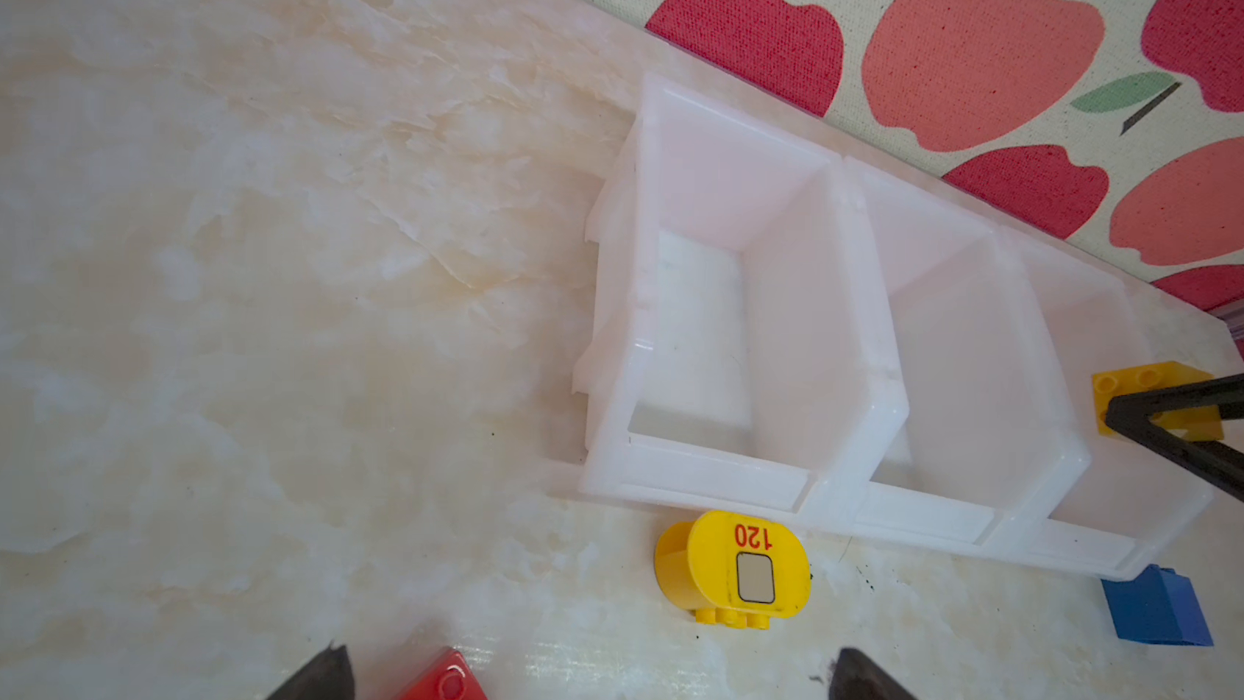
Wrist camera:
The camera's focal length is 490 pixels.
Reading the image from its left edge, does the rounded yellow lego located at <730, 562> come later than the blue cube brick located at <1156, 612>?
no
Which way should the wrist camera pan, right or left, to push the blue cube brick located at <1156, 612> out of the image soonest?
left
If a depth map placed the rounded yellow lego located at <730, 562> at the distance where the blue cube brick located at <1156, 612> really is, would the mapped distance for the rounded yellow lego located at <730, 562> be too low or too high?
too high
